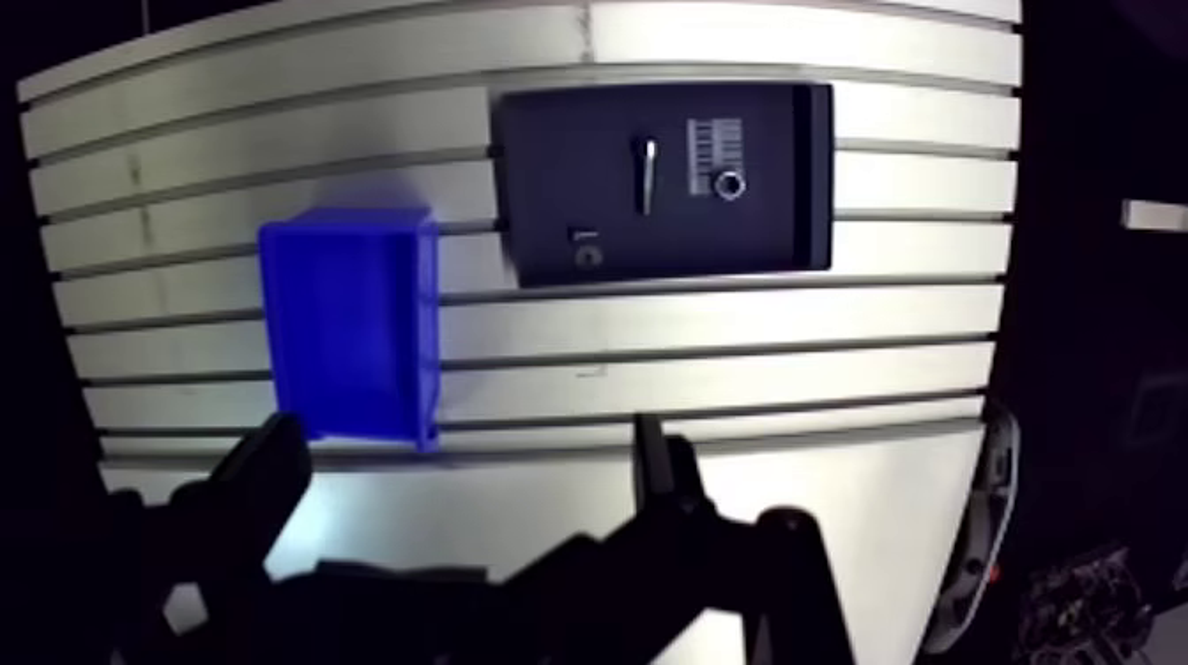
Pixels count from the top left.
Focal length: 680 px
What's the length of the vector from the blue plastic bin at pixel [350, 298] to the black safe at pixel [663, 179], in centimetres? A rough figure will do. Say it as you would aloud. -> twenty-three centimetres
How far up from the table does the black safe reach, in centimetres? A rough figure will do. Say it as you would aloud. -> three centimetres
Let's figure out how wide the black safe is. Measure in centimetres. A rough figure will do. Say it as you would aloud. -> thirteen centimetres
